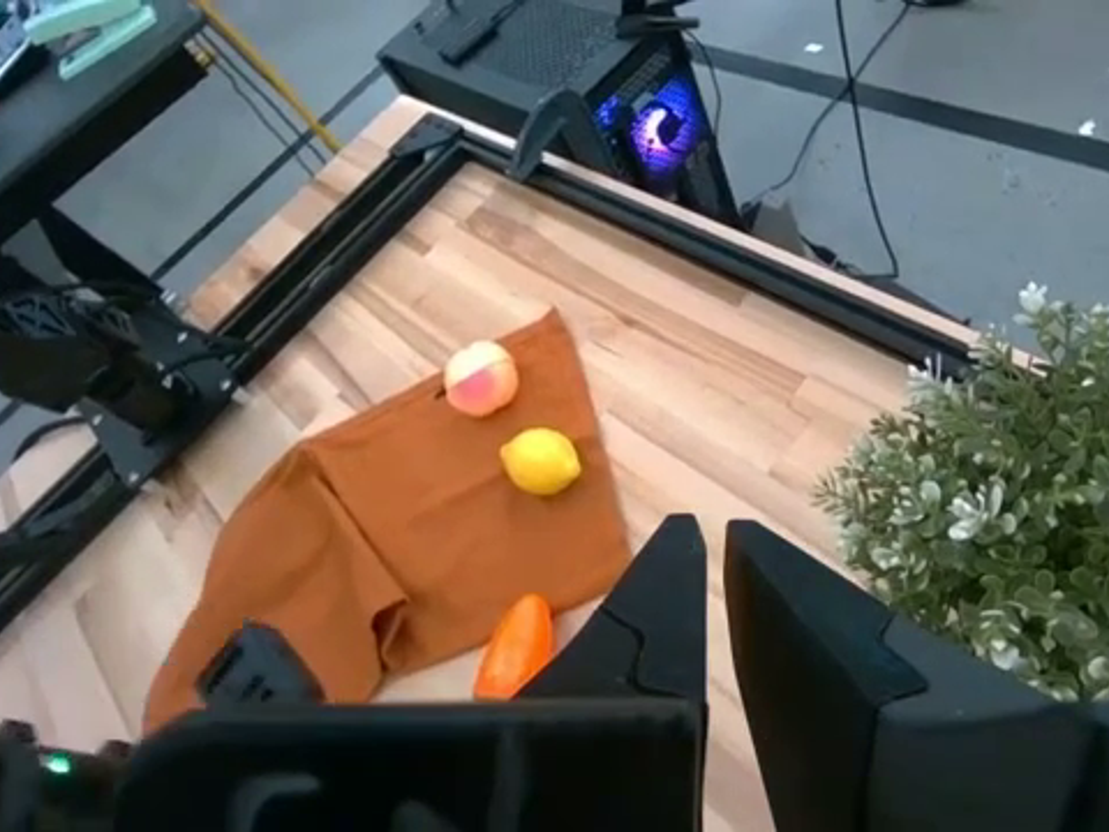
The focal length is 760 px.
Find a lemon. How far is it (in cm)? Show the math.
Pixel: (541, 461)
Opposite edges: (520, 433), (562, 488)
Span in pixels = sqrt((562 - 520)^2 + (488 - 433)^2) = 69 px
Real span: about 4.5 cm
Depth = focal length * real span / span in pixels = 760 * 4.5 / 69 = 49.6 cm
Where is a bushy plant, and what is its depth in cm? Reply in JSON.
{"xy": [1100, 509], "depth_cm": 21.0}
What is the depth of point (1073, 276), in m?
1.359
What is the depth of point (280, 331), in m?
0.686
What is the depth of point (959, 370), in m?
0.450
